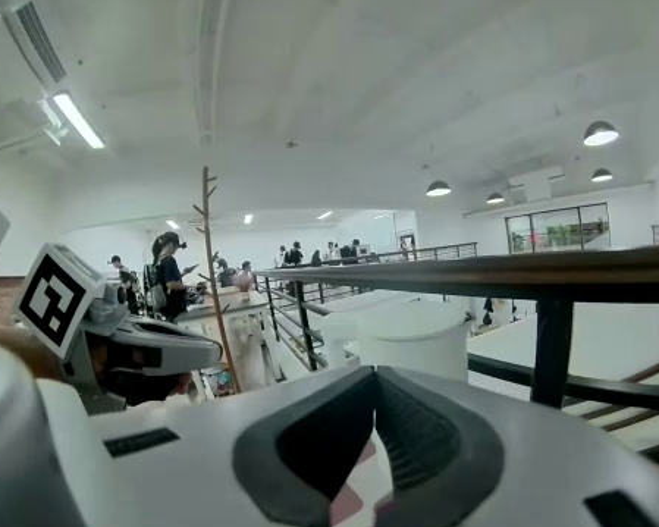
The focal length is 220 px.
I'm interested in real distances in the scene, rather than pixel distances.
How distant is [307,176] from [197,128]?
2.218m

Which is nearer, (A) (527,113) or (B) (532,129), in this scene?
(A) (527,113)

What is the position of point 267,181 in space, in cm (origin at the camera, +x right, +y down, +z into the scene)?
(-127.8, -163.7, 438.6)

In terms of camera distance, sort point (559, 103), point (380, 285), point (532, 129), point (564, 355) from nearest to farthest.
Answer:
point (564, 355)
point (380, 285)
point (559, 103)
point (532, 129)

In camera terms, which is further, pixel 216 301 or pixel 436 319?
pixel 216 301

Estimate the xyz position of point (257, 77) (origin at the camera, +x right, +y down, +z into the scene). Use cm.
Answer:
(-110.8, -252.0, 254.4)

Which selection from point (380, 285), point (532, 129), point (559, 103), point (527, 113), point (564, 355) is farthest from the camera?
point (532, 129)

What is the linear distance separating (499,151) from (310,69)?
14.140ft

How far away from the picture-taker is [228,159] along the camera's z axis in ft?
13.388

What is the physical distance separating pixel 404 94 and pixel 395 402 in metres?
4.064

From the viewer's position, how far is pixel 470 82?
233.1 cm

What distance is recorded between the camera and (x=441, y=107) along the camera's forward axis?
3012mm

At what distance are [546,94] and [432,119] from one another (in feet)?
6.730

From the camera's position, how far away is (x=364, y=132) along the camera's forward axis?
392.4 cm

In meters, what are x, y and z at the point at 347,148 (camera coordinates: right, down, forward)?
(0.305, -2.447, 4.440)

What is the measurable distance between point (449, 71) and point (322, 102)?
201.3 cm

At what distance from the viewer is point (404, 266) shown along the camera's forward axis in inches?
21.39

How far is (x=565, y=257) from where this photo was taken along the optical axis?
209mm

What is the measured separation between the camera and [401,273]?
21.63 inches

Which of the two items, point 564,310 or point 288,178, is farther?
point 288,178

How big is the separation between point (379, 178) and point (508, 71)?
326.8cm

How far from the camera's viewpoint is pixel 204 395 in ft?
5.818

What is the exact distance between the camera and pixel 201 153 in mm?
3831
